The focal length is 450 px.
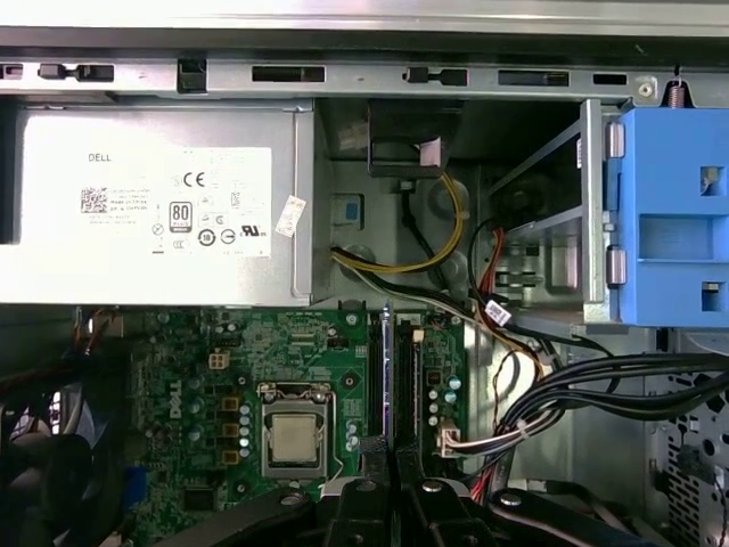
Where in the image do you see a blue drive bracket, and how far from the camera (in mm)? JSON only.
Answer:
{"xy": [672, 218], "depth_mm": 167}

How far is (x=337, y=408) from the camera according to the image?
1.028 ft

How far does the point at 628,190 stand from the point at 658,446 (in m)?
0.255

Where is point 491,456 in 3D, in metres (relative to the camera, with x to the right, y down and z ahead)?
(0.075, 0.103, 0.261)

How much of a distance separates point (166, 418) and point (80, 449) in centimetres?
9.1

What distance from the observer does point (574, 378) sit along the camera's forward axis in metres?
0.243

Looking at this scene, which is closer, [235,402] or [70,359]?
[70,359]

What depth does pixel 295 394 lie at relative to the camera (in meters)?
0.310

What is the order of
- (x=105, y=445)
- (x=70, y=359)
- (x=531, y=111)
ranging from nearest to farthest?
(x=531, y=111) → (x=70, y=359) → (x=105, y=445)

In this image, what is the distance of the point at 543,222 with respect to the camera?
0.227 meters

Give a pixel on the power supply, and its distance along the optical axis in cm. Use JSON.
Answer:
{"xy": [149, 205], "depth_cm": 17.5}

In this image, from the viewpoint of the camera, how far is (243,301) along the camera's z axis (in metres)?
0.175

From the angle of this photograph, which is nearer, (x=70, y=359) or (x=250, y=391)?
(x=70, y=359)

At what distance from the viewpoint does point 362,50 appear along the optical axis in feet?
0.543

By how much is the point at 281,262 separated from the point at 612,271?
4.97 inches

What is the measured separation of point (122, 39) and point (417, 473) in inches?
6.89

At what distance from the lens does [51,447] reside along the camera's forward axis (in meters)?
0.208

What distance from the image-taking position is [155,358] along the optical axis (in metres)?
0.314

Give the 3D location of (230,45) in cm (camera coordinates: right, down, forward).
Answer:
(-4.7, -8.4, 16.2)

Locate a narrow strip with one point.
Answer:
(387, 377)
